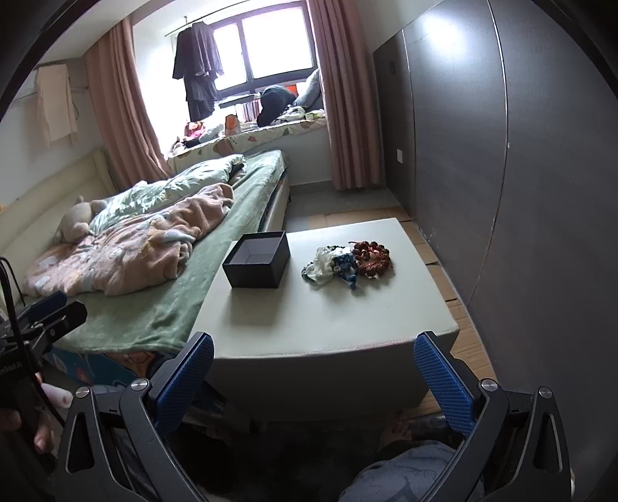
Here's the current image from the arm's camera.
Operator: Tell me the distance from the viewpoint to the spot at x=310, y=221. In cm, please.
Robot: 163.5 cm
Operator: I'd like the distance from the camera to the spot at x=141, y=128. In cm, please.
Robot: 150.5 cm
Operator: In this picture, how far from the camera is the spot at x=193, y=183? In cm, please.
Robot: 99.9 cm
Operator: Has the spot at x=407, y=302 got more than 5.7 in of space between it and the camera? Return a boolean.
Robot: true
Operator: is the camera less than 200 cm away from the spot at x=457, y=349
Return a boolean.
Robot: true
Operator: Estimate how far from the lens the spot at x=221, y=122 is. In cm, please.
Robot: 222.9 cm
